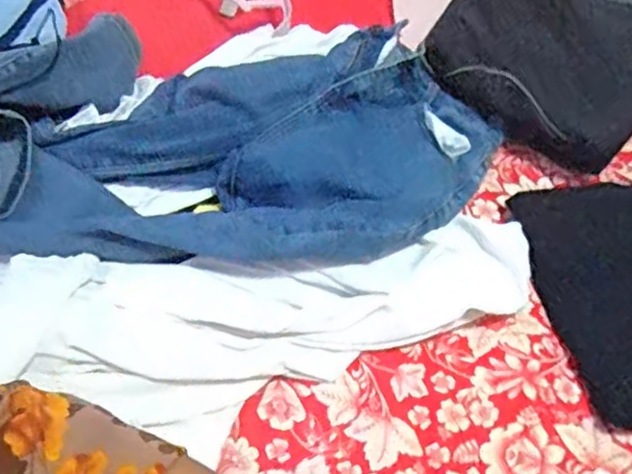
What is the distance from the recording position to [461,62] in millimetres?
812

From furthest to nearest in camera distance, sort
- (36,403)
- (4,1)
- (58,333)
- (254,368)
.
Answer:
(4,1) → (254,368) → (58,333) → (36,403)

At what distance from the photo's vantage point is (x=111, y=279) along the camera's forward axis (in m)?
0.607

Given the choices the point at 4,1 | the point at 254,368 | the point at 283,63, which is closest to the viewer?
the point at 254,368

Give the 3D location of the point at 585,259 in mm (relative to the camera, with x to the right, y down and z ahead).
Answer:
(270, 24, 725)

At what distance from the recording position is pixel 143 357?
0.573 meters

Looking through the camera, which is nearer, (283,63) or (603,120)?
(283,63)

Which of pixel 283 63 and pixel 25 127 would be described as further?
pixel 283 63

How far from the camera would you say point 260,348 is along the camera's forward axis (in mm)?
615

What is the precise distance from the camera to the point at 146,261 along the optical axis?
630mm

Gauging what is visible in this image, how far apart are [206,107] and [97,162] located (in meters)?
0.121

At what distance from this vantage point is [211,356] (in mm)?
596

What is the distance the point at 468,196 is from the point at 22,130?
1.528ft

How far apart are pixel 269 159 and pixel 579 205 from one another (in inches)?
12.91

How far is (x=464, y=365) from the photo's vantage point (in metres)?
0.665

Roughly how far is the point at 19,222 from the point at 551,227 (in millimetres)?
538

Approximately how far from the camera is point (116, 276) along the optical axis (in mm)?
611

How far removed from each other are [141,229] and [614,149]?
1.757 feet

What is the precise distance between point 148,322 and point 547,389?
0.375m

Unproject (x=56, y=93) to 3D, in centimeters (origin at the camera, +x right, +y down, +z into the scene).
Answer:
(-27.4, -15.0, 69.9)

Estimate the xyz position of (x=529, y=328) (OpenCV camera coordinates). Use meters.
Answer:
(0.205, 0.090, 0.686)

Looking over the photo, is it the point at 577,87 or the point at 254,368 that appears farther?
the point at 577,87

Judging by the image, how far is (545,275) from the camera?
0.716 metres
